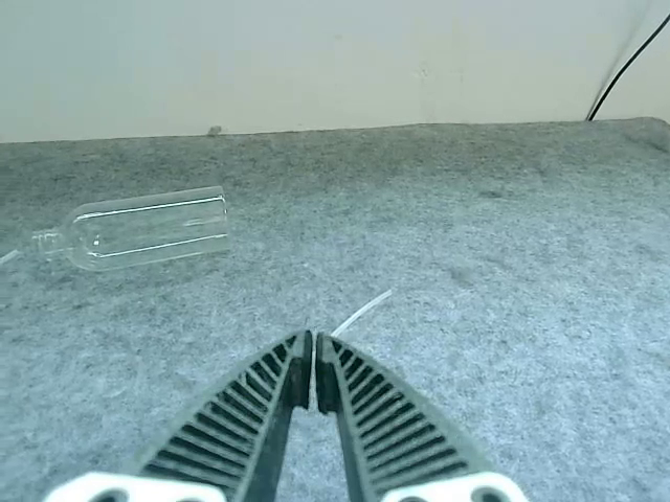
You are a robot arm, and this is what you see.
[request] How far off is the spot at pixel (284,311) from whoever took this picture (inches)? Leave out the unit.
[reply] 10.7
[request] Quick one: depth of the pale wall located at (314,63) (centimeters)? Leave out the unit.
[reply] 42.0
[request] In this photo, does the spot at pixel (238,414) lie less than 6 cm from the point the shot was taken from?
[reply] no
